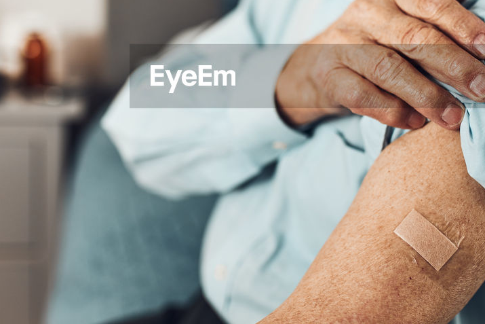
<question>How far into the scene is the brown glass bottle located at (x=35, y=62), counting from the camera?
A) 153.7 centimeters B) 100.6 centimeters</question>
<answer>B</answer>
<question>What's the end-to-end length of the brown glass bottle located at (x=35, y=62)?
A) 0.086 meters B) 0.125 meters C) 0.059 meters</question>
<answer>A</answer>
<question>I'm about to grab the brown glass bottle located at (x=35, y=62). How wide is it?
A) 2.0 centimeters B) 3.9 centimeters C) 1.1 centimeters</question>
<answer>B</answer>
